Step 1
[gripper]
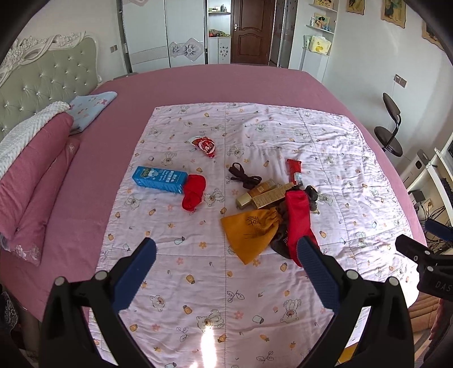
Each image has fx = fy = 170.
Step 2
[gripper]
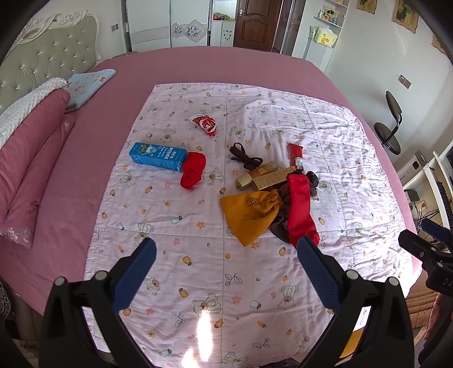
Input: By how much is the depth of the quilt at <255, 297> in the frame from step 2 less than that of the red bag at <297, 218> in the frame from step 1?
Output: 5.6 cm
